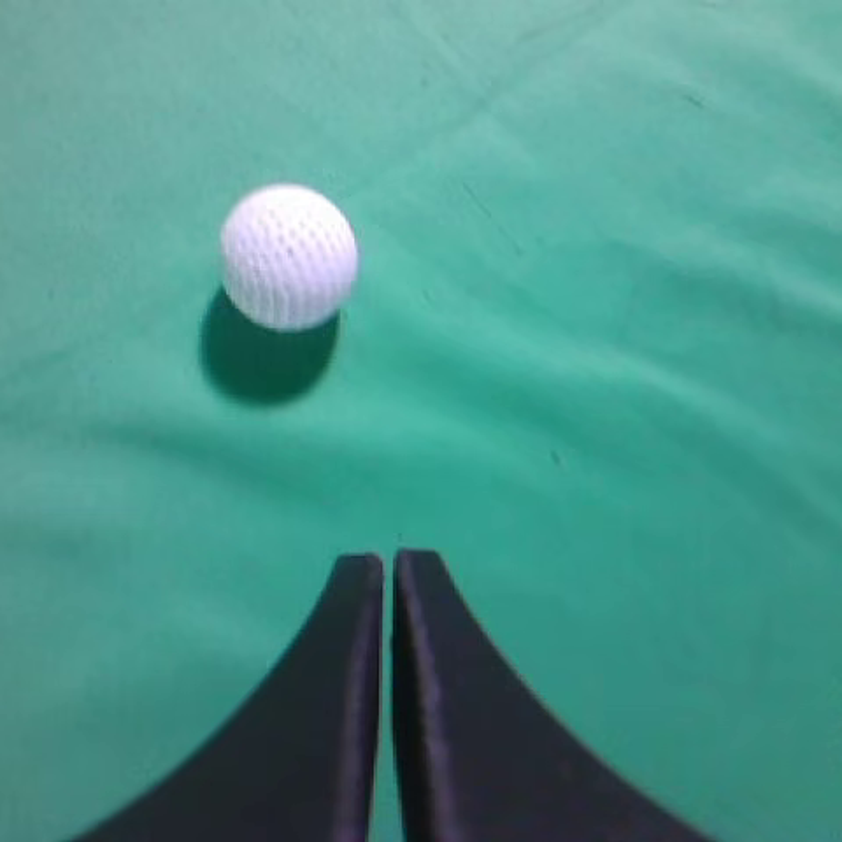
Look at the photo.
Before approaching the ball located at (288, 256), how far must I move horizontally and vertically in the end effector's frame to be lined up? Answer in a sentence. It's 2.7 cm to the left and 2.4 cm up in the gripper's frame.
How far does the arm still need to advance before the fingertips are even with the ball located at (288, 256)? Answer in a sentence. Counting only the direction the gripper points, the ball located at (288, 256) is ahead of the jaw tips by 12.4 cm.
